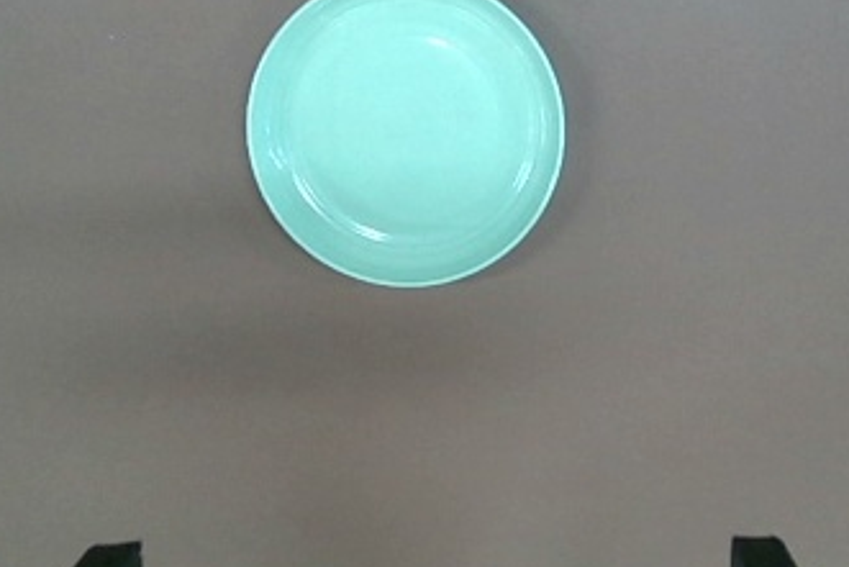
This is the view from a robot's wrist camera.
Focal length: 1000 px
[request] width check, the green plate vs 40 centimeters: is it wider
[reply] no
